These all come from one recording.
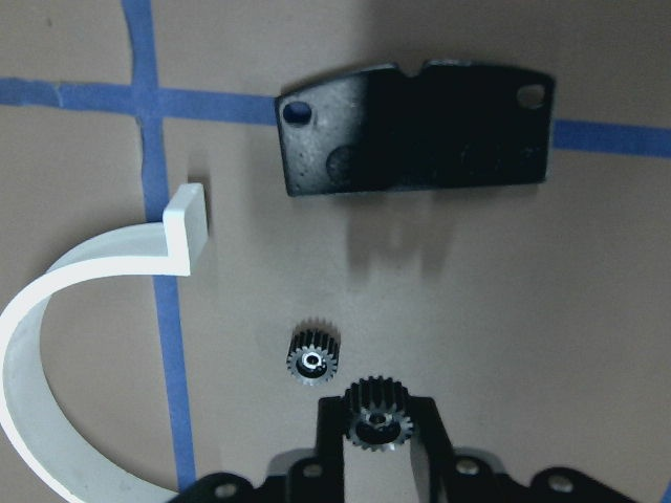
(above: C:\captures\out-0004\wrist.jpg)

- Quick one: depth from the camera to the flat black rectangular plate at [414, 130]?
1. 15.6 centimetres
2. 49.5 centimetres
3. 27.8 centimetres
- 1
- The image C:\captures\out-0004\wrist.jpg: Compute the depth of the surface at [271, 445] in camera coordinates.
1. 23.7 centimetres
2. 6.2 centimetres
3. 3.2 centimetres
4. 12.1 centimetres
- 1
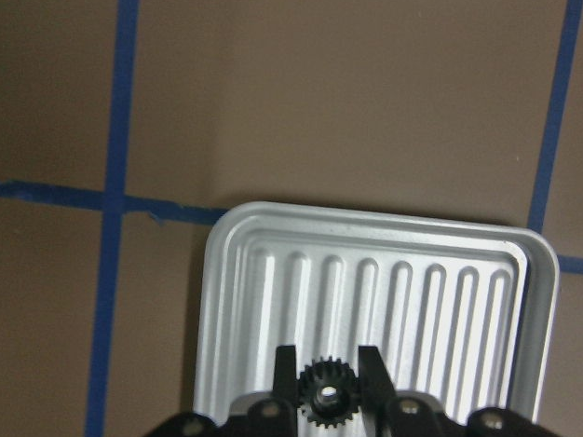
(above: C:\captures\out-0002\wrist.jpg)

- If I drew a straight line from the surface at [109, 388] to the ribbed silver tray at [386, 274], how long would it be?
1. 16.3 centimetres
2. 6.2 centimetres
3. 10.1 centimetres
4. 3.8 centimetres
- 1
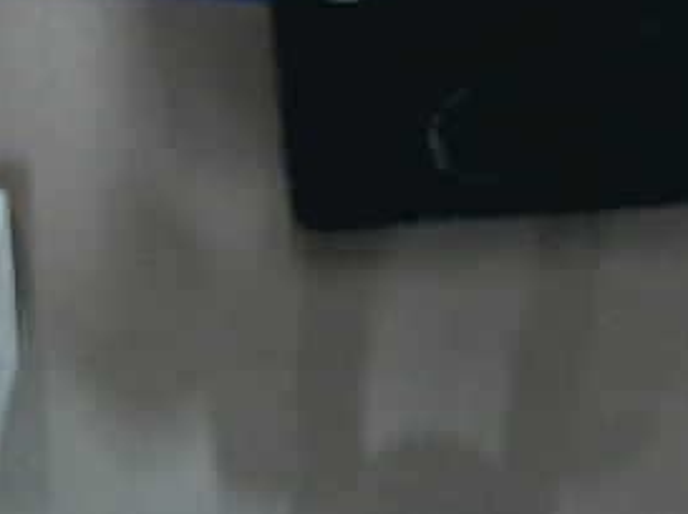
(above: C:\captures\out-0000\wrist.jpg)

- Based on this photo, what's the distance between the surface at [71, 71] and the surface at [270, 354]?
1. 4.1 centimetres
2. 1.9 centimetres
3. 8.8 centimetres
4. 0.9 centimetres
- 1
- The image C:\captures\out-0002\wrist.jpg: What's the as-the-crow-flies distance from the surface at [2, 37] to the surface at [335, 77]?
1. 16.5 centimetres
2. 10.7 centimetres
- 1
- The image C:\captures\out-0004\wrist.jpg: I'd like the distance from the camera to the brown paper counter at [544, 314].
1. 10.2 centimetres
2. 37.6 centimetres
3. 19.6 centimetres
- 3
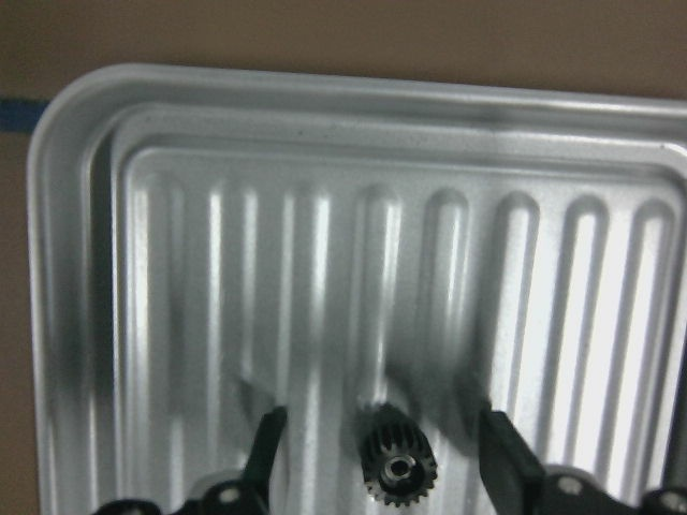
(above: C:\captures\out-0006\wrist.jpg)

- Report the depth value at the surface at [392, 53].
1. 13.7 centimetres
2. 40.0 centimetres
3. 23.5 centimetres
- 1
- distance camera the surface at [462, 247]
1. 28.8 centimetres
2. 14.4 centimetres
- 2
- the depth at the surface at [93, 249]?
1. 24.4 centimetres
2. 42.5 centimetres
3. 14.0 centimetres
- 3
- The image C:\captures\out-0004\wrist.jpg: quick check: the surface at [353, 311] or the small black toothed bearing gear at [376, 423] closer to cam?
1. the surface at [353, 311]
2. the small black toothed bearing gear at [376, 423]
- 2
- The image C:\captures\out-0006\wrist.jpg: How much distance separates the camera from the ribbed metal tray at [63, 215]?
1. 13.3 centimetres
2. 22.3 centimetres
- 1
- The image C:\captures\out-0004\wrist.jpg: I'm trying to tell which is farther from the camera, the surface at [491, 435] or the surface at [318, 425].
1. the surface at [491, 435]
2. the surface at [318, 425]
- 1
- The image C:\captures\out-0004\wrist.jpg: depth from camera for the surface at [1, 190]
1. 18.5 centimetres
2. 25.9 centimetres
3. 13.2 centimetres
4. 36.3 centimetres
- 1
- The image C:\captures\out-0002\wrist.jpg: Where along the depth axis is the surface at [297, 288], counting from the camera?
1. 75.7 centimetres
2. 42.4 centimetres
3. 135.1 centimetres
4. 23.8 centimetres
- 4
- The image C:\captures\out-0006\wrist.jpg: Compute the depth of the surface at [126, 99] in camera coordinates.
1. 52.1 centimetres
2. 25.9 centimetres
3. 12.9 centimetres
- 3
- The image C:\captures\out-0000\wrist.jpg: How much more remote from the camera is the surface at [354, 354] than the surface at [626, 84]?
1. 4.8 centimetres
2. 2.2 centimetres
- 2
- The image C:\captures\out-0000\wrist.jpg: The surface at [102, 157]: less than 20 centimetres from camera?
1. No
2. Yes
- 2
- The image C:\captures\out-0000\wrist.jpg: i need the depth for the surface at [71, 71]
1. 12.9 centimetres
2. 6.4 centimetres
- 1
